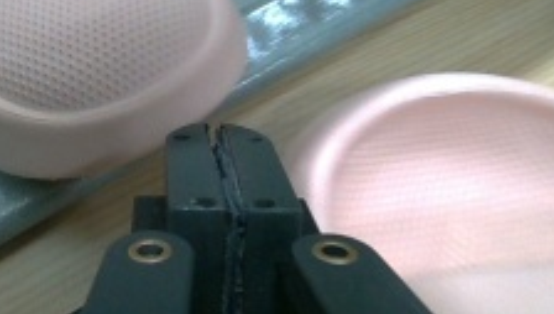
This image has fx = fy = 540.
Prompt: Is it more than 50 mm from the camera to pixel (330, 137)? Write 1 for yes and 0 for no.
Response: 1

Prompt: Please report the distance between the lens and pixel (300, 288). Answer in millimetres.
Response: 73 mm.

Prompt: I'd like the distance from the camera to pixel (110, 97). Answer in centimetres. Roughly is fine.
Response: 12 cm.

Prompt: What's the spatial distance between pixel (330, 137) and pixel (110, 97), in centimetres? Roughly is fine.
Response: 5 cm.

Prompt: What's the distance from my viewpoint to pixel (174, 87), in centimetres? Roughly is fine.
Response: 13 cm.

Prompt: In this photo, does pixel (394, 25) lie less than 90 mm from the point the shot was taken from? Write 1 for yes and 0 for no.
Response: 0

